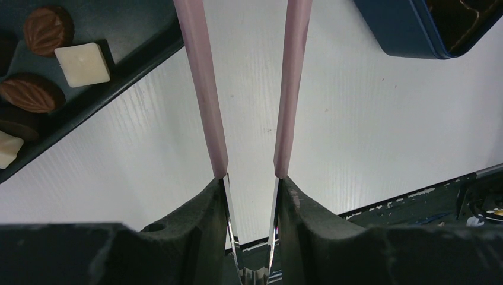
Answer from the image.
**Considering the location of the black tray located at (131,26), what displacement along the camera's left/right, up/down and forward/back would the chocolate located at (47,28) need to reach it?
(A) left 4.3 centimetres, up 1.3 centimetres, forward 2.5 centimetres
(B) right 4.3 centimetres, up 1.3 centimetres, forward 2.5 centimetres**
B

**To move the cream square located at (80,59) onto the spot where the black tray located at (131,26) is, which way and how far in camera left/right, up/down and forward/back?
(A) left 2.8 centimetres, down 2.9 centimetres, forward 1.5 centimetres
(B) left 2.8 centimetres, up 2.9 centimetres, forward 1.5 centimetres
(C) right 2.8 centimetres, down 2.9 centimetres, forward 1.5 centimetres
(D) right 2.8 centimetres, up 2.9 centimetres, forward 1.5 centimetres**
D

